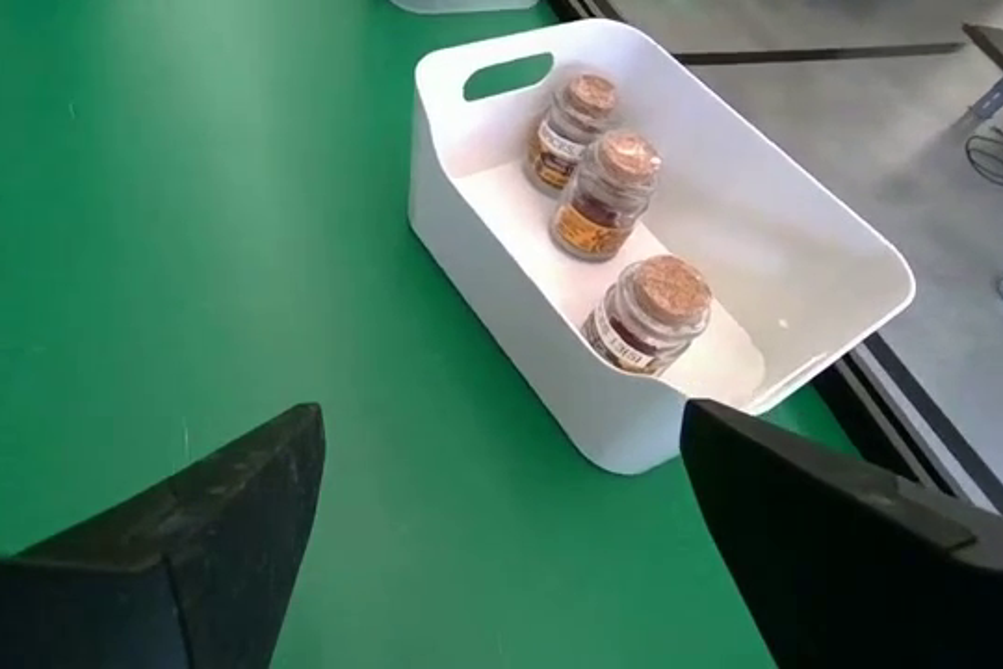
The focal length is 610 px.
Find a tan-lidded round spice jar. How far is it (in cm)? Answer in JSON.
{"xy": [578, 118], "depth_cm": 30.0}
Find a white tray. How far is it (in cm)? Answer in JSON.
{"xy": [808, 277], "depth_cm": 27.6}
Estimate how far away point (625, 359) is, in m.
0.25
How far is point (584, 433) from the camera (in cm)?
24.7
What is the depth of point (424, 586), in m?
0.22
